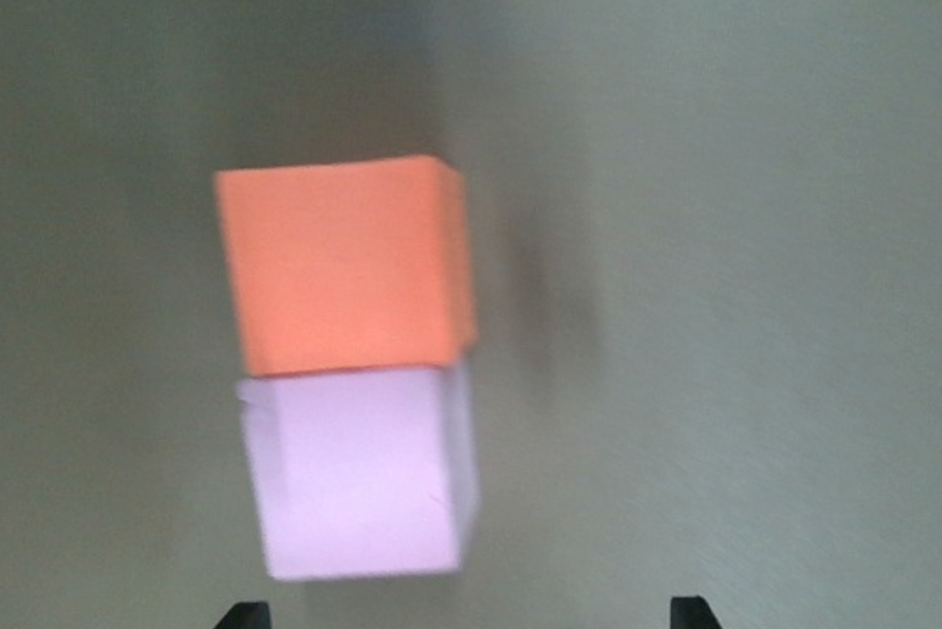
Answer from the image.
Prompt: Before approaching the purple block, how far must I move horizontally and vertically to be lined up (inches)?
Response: left: 1.4, then up: 1.1

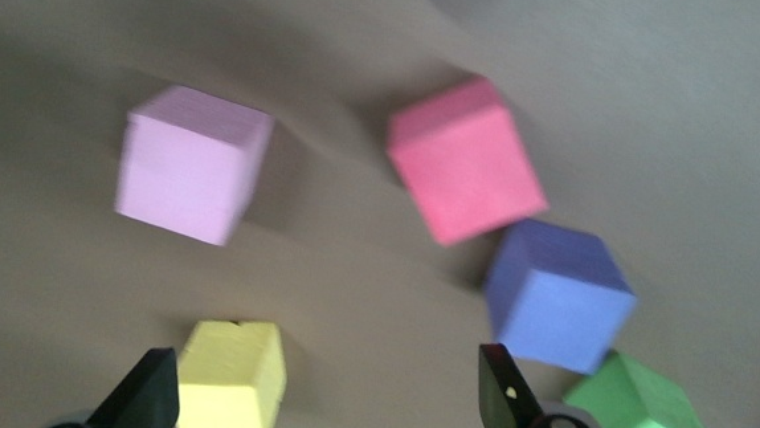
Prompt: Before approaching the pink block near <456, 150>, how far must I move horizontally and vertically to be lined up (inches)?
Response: right: 2.3, then up: 2.2

